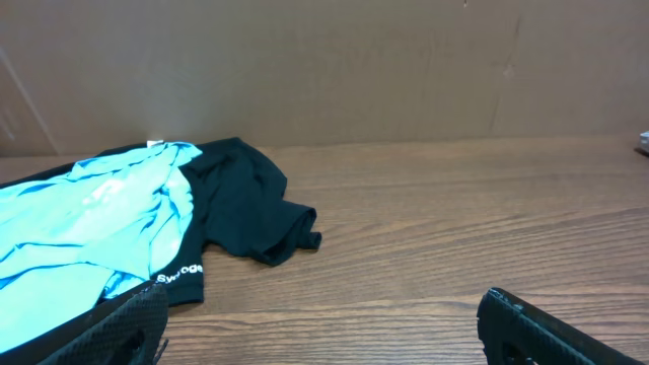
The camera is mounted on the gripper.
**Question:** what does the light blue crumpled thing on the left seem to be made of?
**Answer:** soft fabric

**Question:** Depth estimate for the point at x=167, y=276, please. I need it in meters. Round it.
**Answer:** 0.31

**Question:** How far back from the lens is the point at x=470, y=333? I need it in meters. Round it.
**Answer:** 0.27

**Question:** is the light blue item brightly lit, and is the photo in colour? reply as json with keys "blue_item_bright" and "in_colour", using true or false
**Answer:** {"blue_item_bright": true, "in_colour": true}

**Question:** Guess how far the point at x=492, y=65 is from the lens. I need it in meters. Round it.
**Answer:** 0.57

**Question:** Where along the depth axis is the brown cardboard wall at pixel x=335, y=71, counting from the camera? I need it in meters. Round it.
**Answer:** 0.55

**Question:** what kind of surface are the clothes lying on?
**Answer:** a brown wood-grain tabletop

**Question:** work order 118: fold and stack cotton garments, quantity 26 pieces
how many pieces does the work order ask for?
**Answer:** 26 pieces

